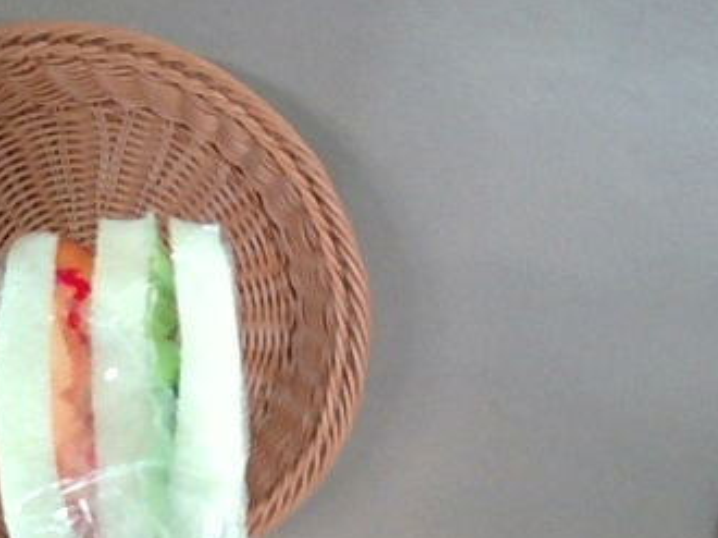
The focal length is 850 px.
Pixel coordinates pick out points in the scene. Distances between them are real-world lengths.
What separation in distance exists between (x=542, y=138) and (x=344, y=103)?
0.102 meters

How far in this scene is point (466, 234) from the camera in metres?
0.463

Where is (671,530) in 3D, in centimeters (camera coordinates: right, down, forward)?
(18.4, 15.6, 51.5)

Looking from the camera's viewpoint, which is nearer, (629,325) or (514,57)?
(514,57)

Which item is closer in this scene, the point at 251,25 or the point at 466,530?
the point at 251,25

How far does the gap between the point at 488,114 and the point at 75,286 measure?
32.7 cm

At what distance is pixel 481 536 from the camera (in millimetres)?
509

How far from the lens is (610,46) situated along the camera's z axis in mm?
446

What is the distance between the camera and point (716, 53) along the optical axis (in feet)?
1.480

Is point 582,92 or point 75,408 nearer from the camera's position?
point 75,408

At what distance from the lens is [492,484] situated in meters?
0.501

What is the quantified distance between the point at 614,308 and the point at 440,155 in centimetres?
12.7

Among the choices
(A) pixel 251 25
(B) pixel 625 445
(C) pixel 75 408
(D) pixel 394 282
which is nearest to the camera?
(C) pixel 75 408

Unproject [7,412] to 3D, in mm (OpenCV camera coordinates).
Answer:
(-62, 25, 140)

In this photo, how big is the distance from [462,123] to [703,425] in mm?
222

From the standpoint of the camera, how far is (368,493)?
0.497 metres

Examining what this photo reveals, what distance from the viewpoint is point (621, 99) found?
0.453m

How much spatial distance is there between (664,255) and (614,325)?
0.044 meters

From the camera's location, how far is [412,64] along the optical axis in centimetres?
44.1

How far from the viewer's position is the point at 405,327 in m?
0.474

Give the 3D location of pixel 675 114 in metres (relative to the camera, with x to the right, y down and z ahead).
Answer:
(0.155, -0.074, 0.456)

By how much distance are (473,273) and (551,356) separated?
66 millimetres

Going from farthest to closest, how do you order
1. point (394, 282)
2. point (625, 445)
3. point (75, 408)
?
point (625, 445) → point (394, 282) → point (75, 408)
